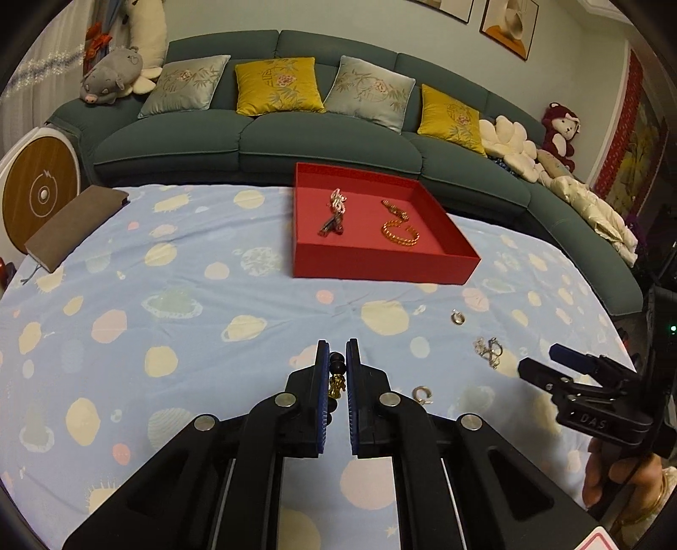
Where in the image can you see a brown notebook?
(72, 226)

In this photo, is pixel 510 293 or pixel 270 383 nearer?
pixel 270 383

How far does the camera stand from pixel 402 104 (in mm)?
1087

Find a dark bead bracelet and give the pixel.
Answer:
(337, 372)

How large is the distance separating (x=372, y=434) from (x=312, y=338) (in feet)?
0.593

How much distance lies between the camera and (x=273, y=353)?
22.1 centimetres

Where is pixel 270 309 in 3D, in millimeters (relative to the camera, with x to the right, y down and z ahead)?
(-69, 25, 254)

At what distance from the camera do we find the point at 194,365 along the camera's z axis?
19.2 centimetres

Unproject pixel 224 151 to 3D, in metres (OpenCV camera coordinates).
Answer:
(-0.411, -0.473, 0.781)

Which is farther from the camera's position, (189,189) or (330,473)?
(189,189)

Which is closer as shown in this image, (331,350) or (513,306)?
(331,350)

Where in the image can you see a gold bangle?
(400, 232)

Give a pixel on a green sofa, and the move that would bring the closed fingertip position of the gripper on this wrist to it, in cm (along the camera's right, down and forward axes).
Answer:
(295,135), offset (-15.7, -56.8, 69.3)

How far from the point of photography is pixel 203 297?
0.806 ft

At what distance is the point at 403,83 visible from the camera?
105.6 centimetres

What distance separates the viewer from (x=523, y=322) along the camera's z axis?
31.6 centimetres

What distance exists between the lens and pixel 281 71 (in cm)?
93.5

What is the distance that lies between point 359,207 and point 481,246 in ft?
0.800

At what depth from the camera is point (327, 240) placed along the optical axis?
0.352m

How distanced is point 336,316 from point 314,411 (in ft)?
0.635

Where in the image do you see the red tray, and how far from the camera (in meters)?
(381, 264), 0.294 meters
